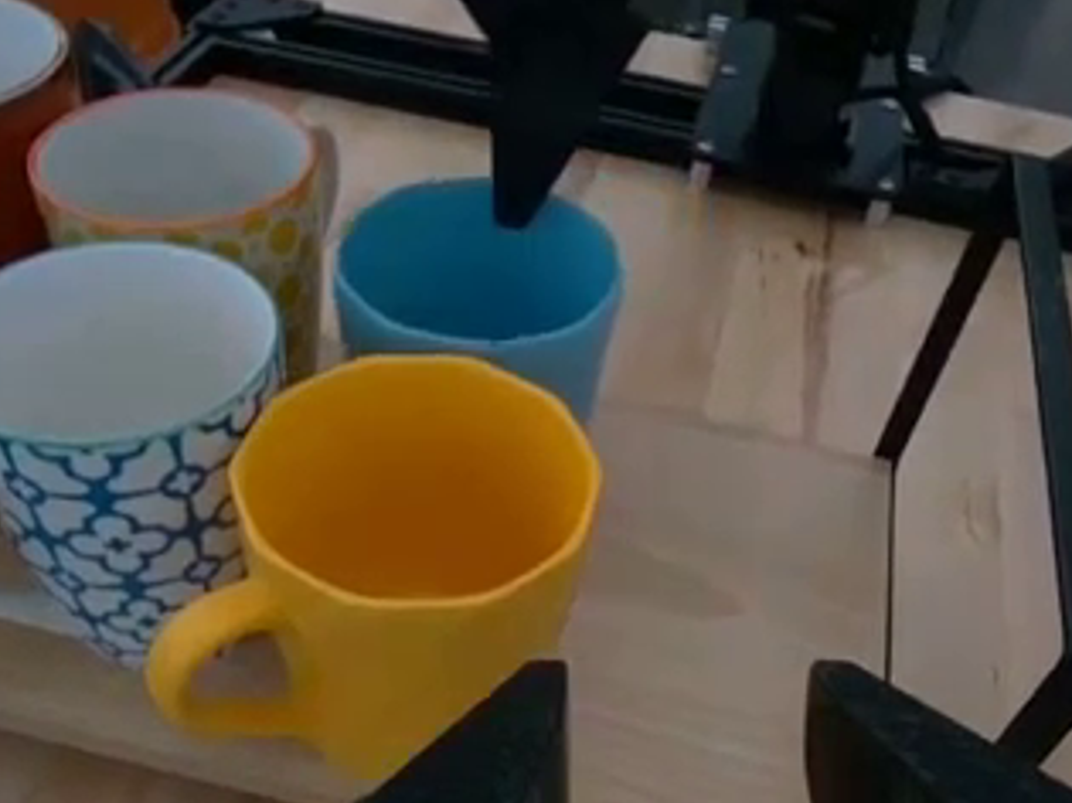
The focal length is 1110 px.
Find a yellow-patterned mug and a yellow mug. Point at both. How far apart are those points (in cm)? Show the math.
Yellow-patterned mug: pixel (178, 165), depth: about 33.8 cm
Yellow mug: pixel (413, 474), depth: about 30.5 cm
Difference in the image plane: about 12.5 cm
Depth difference = 33.8 - 30.5 = 3.3 cm
Total distance = sqrt(difference in the image plane^2 + depth difference^2) = sqrt(12.5^2 + 3.3^2) = 12.9 cm
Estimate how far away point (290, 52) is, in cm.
69.6
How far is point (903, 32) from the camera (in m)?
0.61
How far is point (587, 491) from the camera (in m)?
0.27
